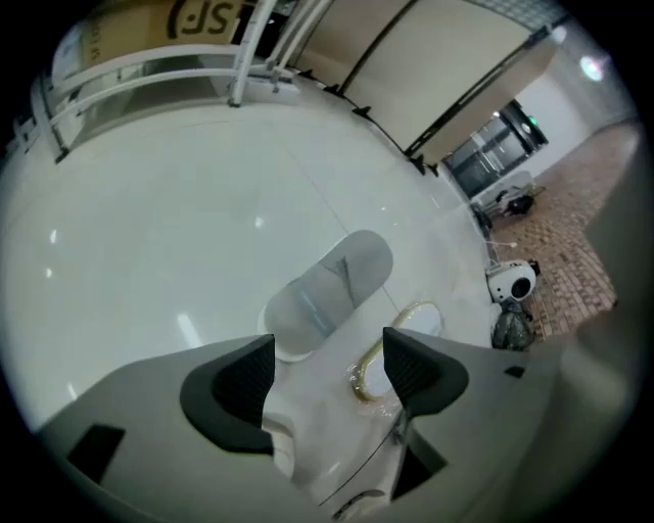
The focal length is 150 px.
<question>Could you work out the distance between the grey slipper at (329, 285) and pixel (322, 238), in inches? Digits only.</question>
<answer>3.4</answer>
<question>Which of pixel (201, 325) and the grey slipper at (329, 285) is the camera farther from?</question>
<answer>grey slipper at (329, 285)</answer>
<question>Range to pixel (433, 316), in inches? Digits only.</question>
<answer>12.7</answer>
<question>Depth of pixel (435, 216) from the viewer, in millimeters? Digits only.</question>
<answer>707</answer>
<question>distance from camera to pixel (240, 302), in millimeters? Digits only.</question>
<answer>176</answer>
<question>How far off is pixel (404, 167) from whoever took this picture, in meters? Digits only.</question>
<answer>0.792</answer>
